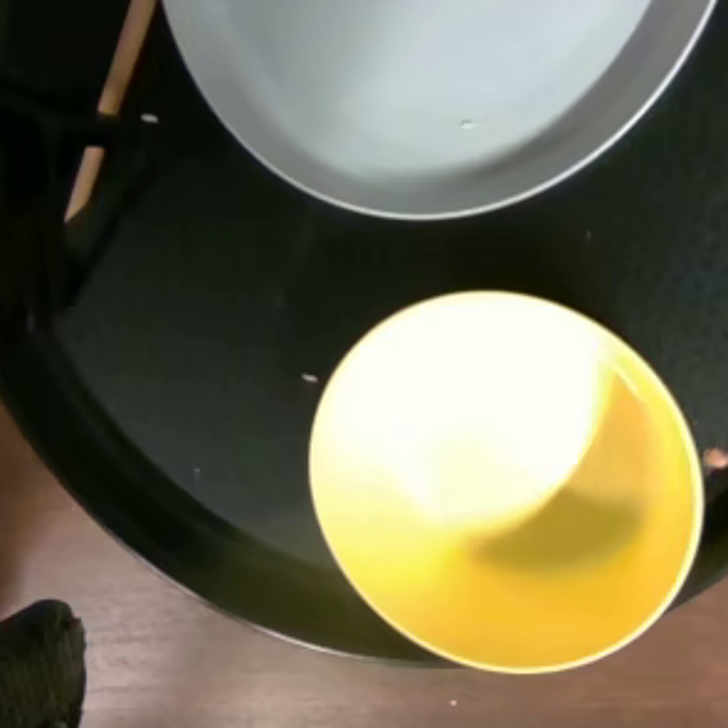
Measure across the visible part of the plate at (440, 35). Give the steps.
Actual size ≈ 15.9 cm
Edges: (186, 65), (677, 65)
Apparent size = 677 − 186 = 491 px
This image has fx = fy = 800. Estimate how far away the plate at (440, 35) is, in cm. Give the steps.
Distance from the camera = focal length × actual size ÷ apparent size = 800 × 15.9 ÷ 491 = 25.9 cm
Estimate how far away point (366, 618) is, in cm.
31.7
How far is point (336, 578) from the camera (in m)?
0.325
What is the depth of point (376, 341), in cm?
24.9
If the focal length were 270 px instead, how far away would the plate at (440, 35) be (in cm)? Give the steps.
Distance from the camera = focal length × actual size ÷ apparent size = 270 × 15.9 ÷ 491 = 8.7 cm
